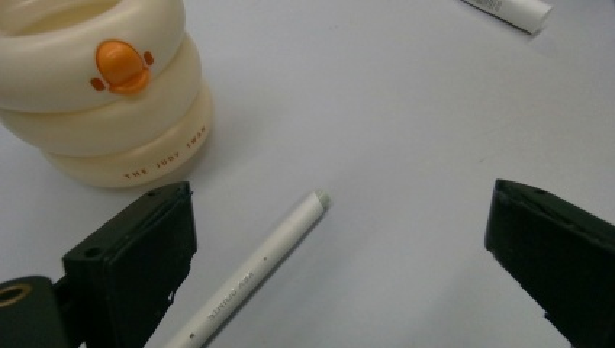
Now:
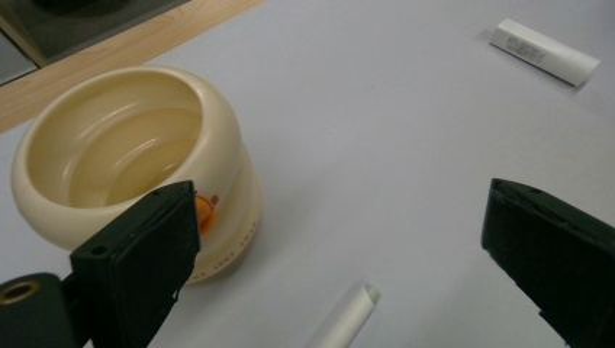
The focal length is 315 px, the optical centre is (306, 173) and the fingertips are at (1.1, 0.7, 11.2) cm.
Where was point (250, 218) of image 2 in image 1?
[198, 120]
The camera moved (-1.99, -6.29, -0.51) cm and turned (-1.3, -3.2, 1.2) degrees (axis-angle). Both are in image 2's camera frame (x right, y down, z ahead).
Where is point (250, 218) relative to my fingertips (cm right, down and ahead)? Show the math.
In image 1: (198, 120)
Lens distortion: small
With the camera's turn undone = (198, 120) rotated by (1.3, 3.2, -1.2) degrees = (216, 116)
Disparity in y = 116 - 218 = -102 px
Pixels from centre = 116 - 173 = -57 px
Depth = (focal length * move down - pixels from centre * move ahead) / disparity = (315 * (-6.29) - (-57) * (-0.51)) / (-102) = (-1981.35 - 29.07) / (-102) = -2010.42 / (-102) = 19.7 cm
Right of the camera = (x - centre x) * depth / focal length = (250 - 306) * 19.7 / 315 = -3.5 cm
Down from the camera = (y - centre y) * depth / focal length = (218 - 173) * 19.7 / 315 = 2.8 cm
Offset = (right, down, depth) - fingertips = (-3.5, 2.8, 19.7) - (1.1, 0.7, 11.2) = (-4.6, 2.1, 8.5) cm
Between the fingers? no
